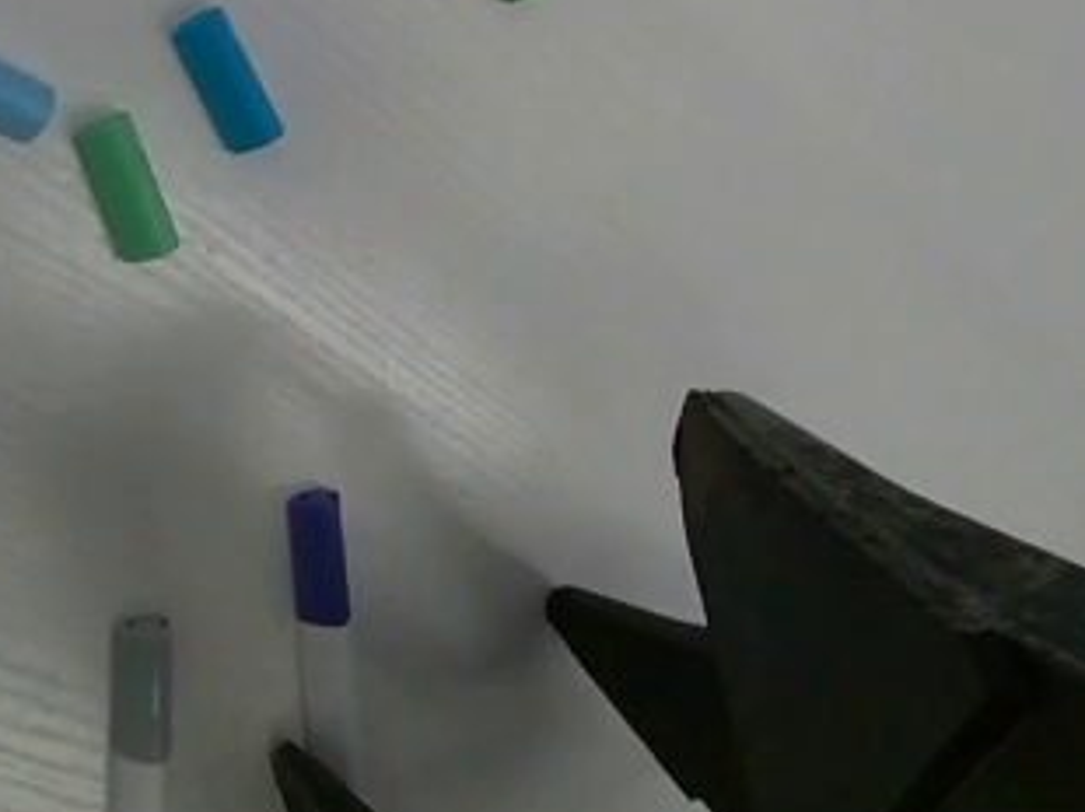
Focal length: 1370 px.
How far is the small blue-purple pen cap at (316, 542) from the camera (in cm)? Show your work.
Actual span ≈ 3.2 cm
Edge pixels: (312, 492), (324, 624)
Apparent span = √((324 − 312)² + (624 − 492)²) = 133 px
Distance = focal length × actual span / apparent span = 1370 × 3.2 / 133 = 33.0 cm
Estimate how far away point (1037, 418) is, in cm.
45.4
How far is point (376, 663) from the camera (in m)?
0.334
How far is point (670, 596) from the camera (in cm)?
38.0
